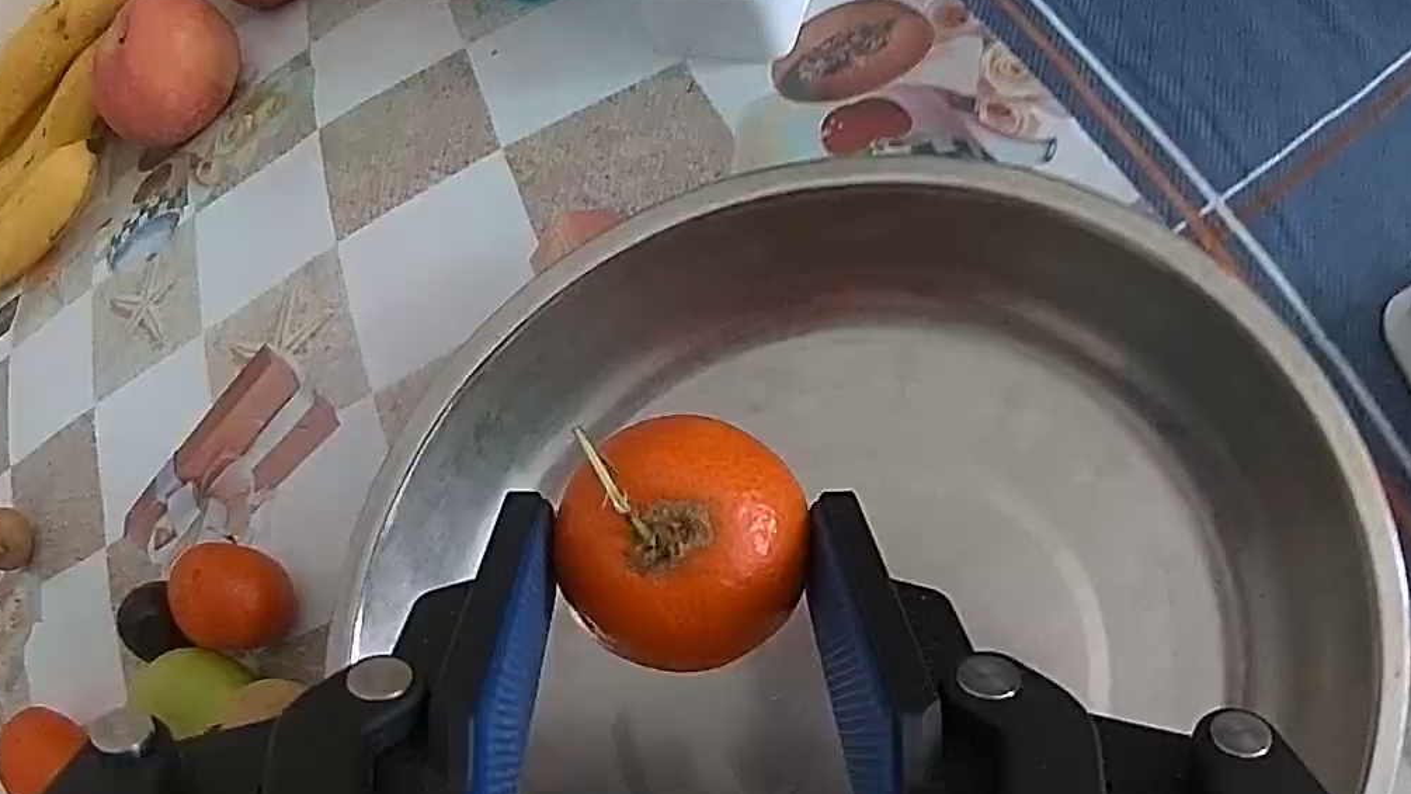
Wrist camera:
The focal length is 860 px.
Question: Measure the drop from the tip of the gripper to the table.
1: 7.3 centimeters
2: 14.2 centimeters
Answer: 1

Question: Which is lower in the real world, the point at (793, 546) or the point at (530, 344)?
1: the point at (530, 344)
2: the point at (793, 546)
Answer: 1

